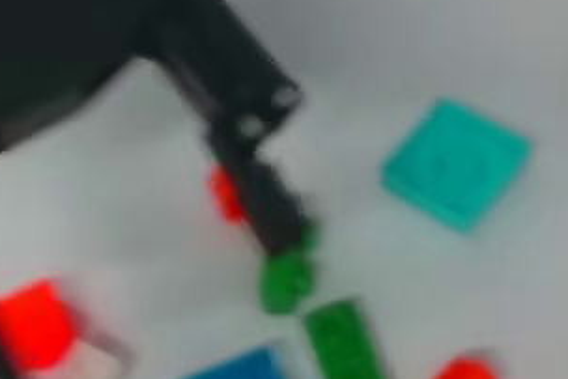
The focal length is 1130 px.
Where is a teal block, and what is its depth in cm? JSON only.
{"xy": [458, 163], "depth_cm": 33.4}
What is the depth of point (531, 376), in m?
0.309
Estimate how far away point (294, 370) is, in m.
0.321
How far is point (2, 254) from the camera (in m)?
0.355
